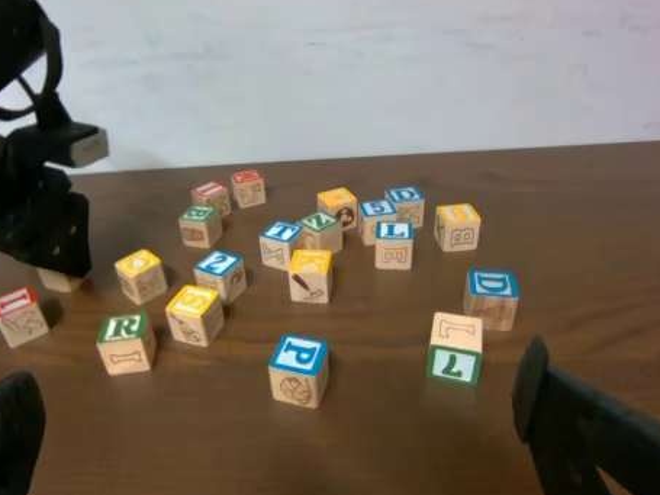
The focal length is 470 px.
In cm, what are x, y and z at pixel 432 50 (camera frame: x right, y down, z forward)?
(11.6, -22.6, 55.1)

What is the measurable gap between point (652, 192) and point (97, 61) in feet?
2.06

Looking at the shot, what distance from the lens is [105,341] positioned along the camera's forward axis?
0.978 feet

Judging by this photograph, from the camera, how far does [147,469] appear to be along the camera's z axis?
0.26 meters

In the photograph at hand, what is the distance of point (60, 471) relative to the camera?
25.3 centimetres

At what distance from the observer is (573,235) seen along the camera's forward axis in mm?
447

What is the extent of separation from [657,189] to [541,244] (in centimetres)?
17.6

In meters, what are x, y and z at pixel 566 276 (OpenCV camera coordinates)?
(0.187, 0.023, 0.398)

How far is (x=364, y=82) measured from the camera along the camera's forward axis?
0.57 meters

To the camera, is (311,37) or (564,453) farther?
(311,37)

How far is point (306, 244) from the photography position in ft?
1.34

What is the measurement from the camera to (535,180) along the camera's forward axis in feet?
1.78

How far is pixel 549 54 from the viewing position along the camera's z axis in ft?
1.84

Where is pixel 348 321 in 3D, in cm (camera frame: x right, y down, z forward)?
(1.3, 5.5, 35.7)

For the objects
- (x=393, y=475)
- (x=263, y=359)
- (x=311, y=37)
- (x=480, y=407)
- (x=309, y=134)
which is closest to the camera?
(x=393, y=475)

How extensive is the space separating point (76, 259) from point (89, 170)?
0.986 feet

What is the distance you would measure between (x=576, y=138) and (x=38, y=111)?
599 mm

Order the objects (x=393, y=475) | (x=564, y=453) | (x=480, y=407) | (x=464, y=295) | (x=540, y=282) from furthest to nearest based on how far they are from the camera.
(x=540, y=282), (x=464, y=295), (x=480, y=407), (x=393, y=475), (x=564, y=453)

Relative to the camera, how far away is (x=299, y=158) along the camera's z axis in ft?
2.02

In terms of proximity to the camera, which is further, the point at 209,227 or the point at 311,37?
the point at 311,37

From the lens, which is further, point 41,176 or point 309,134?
point 309,134

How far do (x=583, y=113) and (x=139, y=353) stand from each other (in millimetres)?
572

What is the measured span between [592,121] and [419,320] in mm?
409
